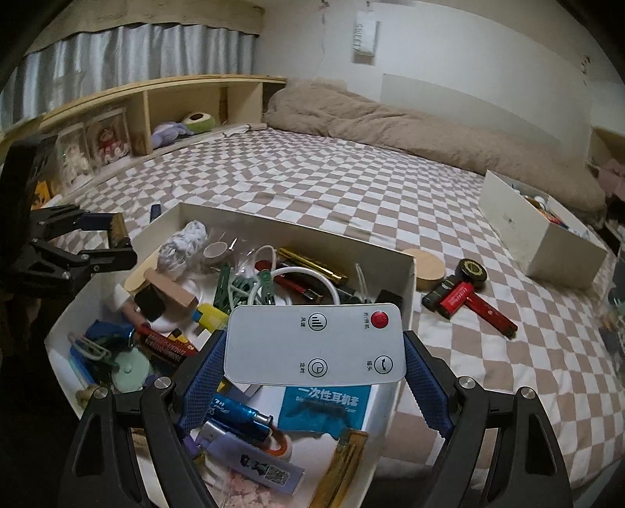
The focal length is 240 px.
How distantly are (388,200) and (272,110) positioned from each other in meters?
0.972

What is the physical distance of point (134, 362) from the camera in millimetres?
160

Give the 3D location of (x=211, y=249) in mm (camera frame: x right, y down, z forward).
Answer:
(-112, -22, 249)

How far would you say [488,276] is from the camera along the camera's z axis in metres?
0.293

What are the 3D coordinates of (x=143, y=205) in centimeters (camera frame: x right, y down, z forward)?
(-34.3, -12.8, 38.4)

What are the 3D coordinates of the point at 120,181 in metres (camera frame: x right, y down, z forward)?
(-0.550, -0.252, 0.489)

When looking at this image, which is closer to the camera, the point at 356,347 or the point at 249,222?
the point at 356,347

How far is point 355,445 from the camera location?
4.96 inches

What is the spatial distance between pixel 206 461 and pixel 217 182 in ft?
1.754

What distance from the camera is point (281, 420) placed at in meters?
0.140

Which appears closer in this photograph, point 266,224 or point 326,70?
point 266,224

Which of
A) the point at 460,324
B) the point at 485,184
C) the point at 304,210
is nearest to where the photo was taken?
the point at 460,324

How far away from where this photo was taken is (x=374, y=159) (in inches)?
28.94

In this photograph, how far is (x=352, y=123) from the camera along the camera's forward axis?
96.6 cm

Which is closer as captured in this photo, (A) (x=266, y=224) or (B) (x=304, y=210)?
(A) (x=266, y=224)

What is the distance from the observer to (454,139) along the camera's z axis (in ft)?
2.655

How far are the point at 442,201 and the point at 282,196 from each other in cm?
38.4

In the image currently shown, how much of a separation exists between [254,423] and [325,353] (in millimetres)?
85

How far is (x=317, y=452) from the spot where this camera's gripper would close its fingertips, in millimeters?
92

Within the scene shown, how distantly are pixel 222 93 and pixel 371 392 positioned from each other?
4.872 feet

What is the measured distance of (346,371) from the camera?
0.096 metres

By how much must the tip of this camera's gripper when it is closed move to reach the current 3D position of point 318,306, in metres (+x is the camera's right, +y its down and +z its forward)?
(0.001, -0.019, -0.018)

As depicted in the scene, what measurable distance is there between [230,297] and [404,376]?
0.552 ft

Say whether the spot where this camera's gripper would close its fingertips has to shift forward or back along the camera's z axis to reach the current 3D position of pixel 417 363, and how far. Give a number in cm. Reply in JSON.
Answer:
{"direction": "back", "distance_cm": 4.3}

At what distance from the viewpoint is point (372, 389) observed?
0.167 meters

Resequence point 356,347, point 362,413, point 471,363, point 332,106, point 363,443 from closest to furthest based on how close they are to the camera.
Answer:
point 356,347
point 363,443
point 362,413
point 471,363
point 332,106

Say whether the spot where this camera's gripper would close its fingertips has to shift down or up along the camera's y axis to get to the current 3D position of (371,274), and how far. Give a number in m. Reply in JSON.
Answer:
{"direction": "up", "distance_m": 0.032}
